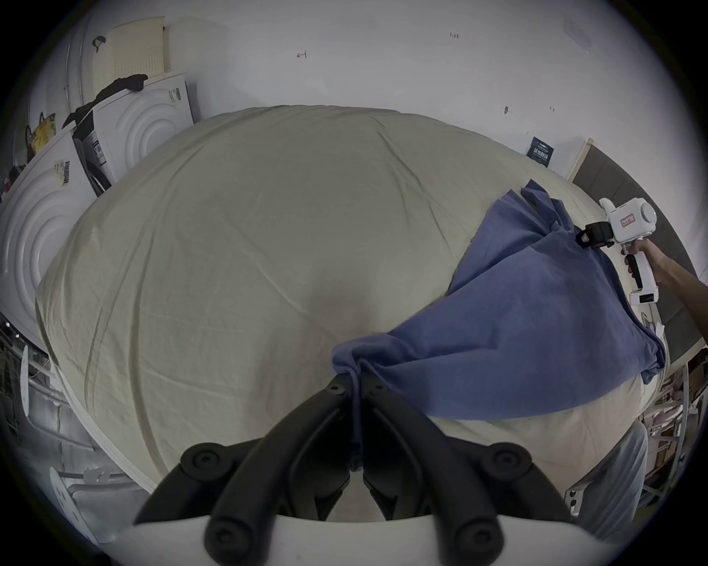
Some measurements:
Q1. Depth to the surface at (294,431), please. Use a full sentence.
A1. The surface at (294,431) has a depth from the camera of 6.2 cm.

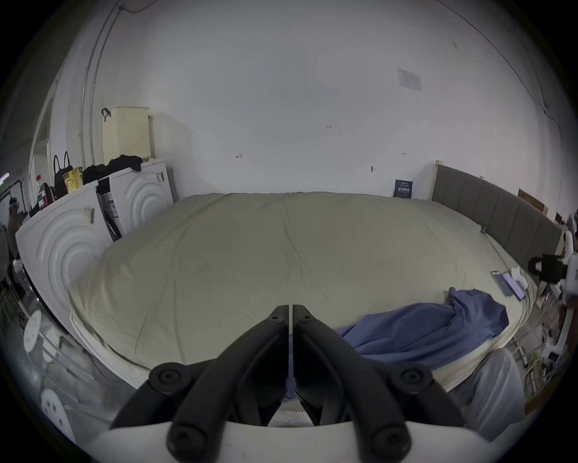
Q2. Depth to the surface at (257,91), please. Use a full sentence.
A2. The surface at (257,91) has a depth from the camera of 91.0 cm.

